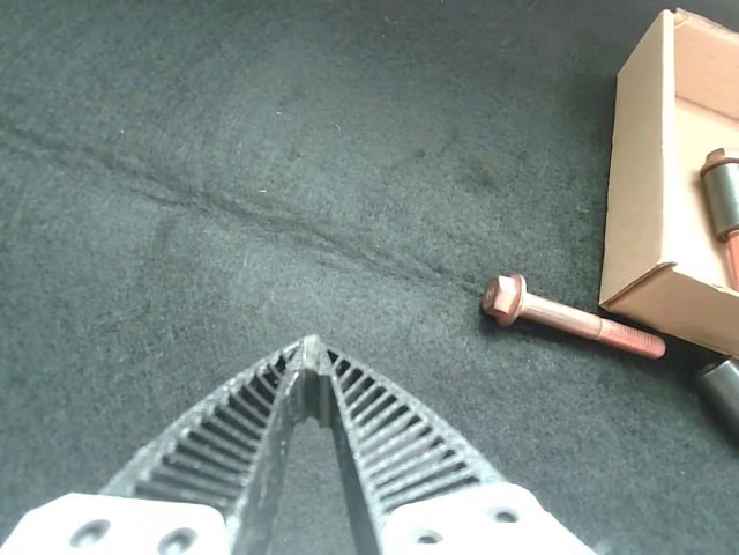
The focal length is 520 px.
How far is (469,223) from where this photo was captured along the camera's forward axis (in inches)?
8.46

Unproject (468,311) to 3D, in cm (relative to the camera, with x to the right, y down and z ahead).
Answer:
(4.1, 1.5, 19.7)

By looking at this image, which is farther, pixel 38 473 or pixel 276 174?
pixel 276 174

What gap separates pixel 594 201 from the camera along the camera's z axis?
234 millimetres

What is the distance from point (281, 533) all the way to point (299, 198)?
0.116 m

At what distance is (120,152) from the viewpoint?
196mm

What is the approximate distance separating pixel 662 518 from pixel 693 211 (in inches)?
5.34

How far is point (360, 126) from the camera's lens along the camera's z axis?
0.739ft

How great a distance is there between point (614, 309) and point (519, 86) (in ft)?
0.390

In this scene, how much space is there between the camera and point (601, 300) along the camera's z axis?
0.208 m

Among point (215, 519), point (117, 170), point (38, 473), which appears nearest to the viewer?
point (215, 519)

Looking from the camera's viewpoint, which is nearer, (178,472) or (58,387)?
(178,472)

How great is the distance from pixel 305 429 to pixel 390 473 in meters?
0.087

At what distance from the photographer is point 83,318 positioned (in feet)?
0.551

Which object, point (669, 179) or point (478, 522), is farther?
point (669, 179)

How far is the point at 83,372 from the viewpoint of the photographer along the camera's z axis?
6.34 inches

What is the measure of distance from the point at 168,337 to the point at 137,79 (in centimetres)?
11.0

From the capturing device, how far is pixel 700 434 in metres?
0.194

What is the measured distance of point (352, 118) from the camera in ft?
0.742

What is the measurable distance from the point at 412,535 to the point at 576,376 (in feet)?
0.477

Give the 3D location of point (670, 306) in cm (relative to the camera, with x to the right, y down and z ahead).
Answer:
(11.3, 1.3, 19.2)

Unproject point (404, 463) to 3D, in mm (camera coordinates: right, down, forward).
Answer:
(8, 32, 87)

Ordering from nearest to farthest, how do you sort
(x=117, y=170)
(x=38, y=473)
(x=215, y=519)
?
(x=215, y=519) < (x=38, y=473) < (x=117, y=170)
